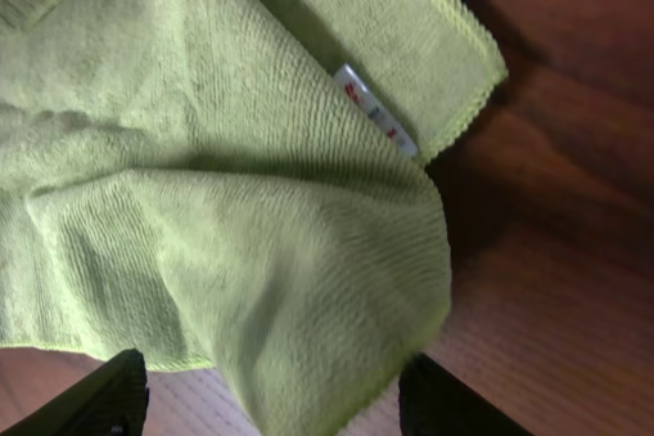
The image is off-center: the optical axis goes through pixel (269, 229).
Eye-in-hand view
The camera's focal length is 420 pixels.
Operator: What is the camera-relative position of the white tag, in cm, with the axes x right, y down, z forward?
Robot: 2.5, -4.9, 13.5
